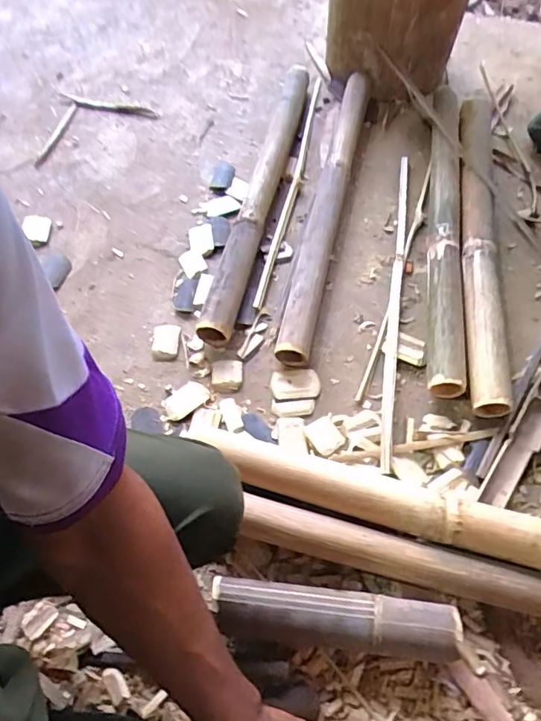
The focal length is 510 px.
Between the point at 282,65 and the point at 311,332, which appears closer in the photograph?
the point at 311,332

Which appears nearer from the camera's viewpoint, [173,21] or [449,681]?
[449,681]

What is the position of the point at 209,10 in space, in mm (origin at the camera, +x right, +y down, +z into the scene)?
(-143, -814, 1188)

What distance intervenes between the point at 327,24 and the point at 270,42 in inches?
5.12

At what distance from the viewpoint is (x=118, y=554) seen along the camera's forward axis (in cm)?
35.5

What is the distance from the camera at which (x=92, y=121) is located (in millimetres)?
1009

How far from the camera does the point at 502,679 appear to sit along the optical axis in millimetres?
551

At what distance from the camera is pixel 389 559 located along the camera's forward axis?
569 millimetres

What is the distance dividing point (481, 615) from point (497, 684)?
0.219 feet

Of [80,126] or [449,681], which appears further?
[80,126]

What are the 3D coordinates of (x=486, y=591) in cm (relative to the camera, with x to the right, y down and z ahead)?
(23.6, 25.4, 55.9)

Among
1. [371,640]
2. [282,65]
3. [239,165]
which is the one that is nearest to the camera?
[371,640]

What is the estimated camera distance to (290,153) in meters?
0.99

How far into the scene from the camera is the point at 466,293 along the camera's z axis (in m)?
0.77

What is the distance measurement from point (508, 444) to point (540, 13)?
4.486 feet

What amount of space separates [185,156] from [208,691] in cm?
84.8

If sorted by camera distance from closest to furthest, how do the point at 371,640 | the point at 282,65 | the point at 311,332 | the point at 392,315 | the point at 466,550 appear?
1. the point at 371,640
2. the point at 466,550
3. the point at 311,332
4. the point at 392,315
5. the point at 282,65

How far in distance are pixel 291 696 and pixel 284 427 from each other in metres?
0.31

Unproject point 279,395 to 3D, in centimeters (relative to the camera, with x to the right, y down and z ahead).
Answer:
(1.2, 5.0, 71.7)

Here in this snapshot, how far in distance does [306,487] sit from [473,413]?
0.27 metres

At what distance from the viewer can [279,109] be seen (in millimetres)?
957

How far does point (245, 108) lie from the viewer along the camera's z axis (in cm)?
100.9

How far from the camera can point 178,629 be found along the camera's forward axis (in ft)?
1.24
